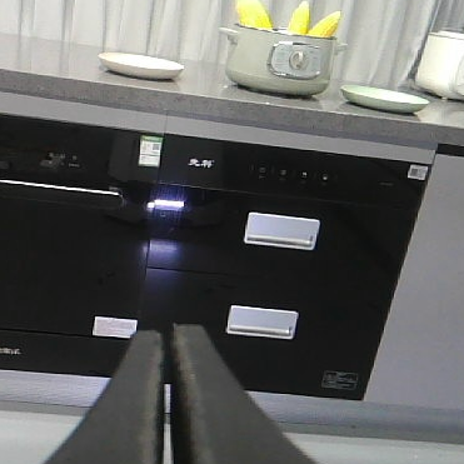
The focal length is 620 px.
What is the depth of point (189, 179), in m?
1.343
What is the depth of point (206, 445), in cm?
7.7
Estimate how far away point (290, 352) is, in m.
1.519
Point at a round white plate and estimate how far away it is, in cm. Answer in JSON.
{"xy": [154, 70], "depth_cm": 134.8}
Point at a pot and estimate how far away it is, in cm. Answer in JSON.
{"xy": [279, 61], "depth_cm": 134.6}
